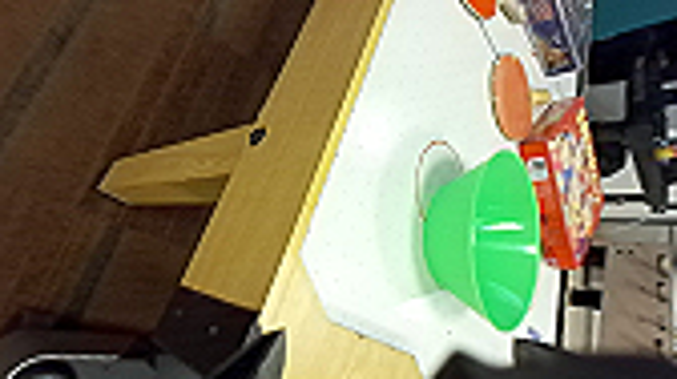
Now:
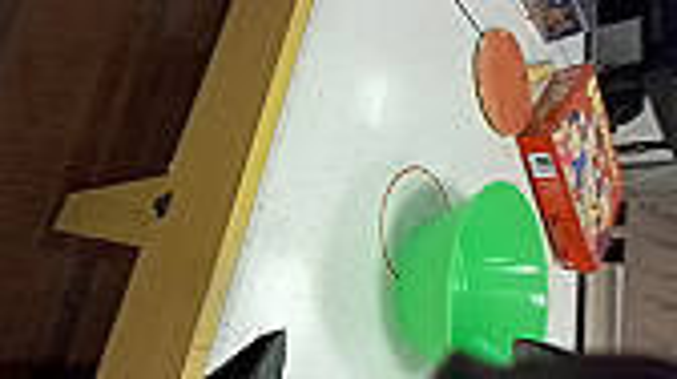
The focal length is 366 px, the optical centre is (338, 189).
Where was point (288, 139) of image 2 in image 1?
[365, 92]
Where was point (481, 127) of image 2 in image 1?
[492, 128]
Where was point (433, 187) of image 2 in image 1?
[454, 162]
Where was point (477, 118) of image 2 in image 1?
[490, 121]
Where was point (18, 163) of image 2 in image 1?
[72, 128]
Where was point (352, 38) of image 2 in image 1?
[410, 34]
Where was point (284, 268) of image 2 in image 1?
[355, 181]
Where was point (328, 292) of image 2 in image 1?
[380, 210]
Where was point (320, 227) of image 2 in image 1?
[379, 161]
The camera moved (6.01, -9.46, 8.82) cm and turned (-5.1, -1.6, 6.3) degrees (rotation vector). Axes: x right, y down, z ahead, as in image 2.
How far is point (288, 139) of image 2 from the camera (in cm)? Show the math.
Same point in image 1: (365, 92)
Lens distortion: small
Corrected for the turn = (365, 92) rotated by (5.1, 1.6, -6.3) degrees = (363, 53)
Parallax in y = 53 − 139 = -86 px
Pixels from centre = 53 − 189 = -136 px
Depth = (focal length × move down − pixels from centre × move ahead) / parallax = (366 × (-9.46) − (-136) × 8.82) / (-86) = (-3462.36 − (-1199.52)) / (-86) = -2262.84 / (-86) = 26.3 cm
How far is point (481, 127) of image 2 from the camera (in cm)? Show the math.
Same point in image 1: (492, 128)
Lens distortion: small
Corrected for the turn = (492, 128) rotated by (5.1, 1.6, -6.3) degrees = (498, 75)
Parallax in y = 75 − 127 = -52 px
Pixels from centre = 75 − 189 = -114 px
Depth = (focal length × move down − pixels from centre × move ahead) / parallax = (366 × (-9.46) − (-114) × 8.82) / (-52) = (-3462.36 − (-1005.48)) / (-52) = -2456.88 / (-52) = 47.2 cm
